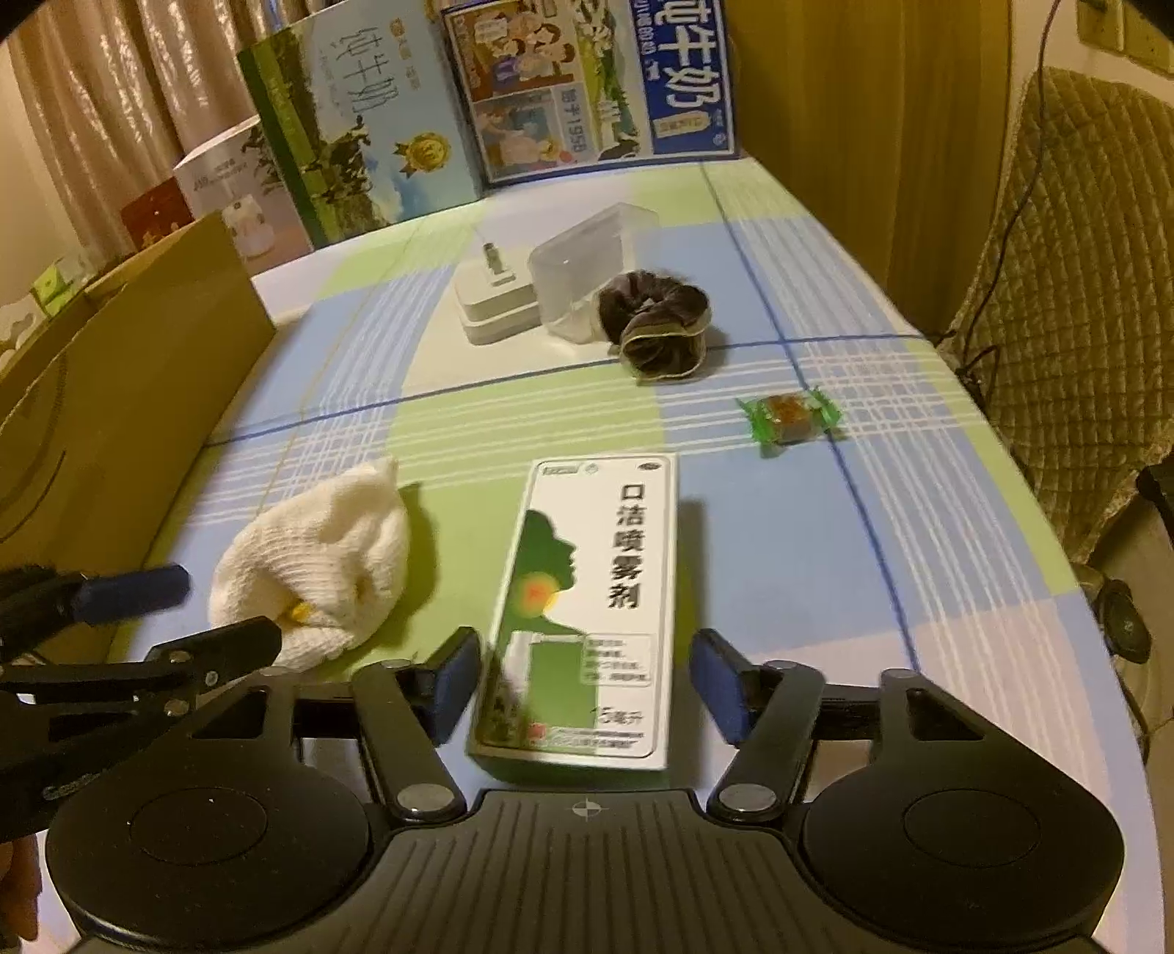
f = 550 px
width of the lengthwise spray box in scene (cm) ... 4.9
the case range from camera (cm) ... 29.2
